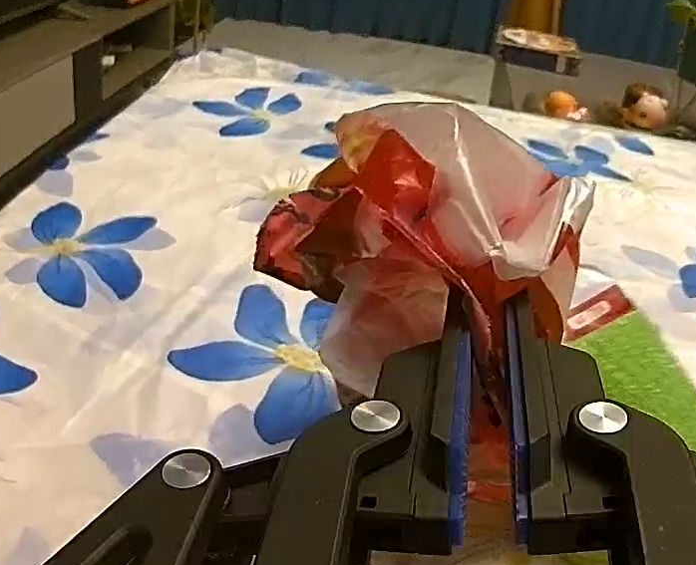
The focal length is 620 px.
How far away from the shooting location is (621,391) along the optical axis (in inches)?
7.37

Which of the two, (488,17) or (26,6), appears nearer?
(26,6)

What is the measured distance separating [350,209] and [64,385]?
20.4 centimetres

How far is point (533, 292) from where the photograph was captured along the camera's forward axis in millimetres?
108

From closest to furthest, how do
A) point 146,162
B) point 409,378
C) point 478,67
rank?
point 409,378 → point 146,162 → point 478,67

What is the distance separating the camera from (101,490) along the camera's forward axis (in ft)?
0.71

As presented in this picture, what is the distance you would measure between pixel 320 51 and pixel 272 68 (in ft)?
7.90

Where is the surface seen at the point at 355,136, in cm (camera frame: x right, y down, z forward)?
(0.1, -3.0, 12.2)

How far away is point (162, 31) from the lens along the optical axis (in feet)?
6.28

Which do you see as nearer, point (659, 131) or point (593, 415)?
point (593, 415)

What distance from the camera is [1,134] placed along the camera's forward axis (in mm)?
1229

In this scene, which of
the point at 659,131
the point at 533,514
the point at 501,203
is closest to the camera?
the point at 533,514

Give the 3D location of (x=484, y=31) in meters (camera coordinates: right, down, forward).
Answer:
(0.702, -1.332, 2.977)

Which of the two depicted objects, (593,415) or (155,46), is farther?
(155,46)

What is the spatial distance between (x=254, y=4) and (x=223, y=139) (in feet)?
9.92

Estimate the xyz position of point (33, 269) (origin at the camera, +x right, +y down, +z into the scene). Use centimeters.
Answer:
(-18.2, 0.2, 31.7)

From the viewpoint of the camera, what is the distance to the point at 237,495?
7.6 cm

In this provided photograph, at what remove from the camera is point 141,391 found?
0.857 feet

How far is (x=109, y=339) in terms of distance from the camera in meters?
0.28

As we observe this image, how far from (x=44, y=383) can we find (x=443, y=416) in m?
0.23

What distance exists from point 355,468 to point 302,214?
6.5 cm

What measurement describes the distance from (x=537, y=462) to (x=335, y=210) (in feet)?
0.21

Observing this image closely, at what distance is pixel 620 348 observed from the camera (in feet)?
0.64
